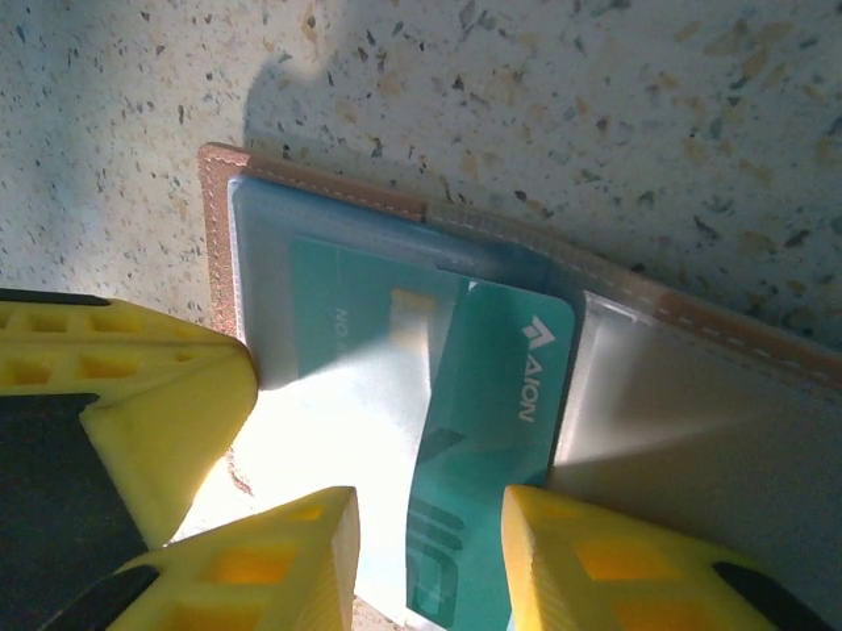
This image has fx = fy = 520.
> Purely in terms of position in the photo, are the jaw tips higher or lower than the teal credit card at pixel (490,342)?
lower
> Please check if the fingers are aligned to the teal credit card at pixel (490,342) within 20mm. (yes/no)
no
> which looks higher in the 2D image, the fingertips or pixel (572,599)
the fingertips
